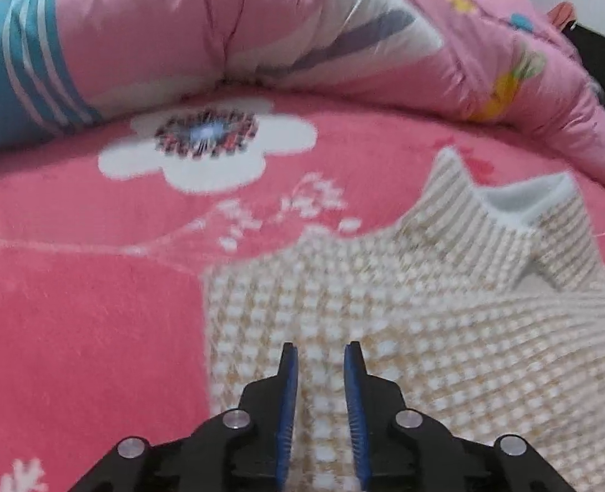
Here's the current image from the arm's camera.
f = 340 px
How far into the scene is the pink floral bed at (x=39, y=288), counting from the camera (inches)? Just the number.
7.9

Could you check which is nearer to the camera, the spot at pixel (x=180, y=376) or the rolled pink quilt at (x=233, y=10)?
spot at pixel (x=180, y=376)

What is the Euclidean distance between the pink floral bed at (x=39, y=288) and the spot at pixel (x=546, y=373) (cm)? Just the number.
35.7

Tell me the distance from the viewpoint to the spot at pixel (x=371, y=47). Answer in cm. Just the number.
42.5

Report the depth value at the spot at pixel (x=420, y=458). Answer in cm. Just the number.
6.0

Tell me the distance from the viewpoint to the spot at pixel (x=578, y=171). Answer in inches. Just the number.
21.1

